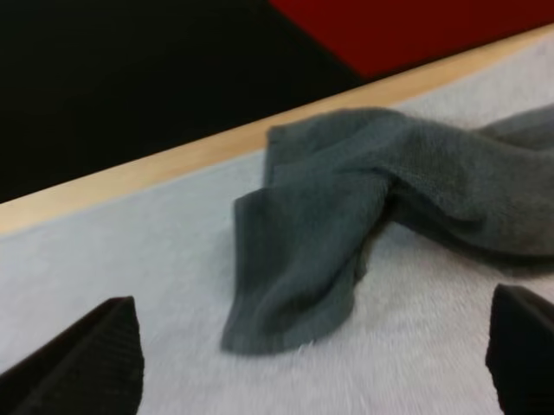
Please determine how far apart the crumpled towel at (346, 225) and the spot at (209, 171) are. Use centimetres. 16.8 centimetres
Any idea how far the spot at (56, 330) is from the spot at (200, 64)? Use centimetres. 40.8 centimetres
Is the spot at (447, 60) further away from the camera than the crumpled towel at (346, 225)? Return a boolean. true
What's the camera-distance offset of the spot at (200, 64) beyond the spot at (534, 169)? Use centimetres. 40.3 centimetres
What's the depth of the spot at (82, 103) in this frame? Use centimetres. 69.5 centimetres
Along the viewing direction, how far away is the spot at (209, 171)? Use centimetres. 46.7 centimetres
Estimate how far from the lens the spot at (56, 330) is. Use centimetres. 46.0 centimetres
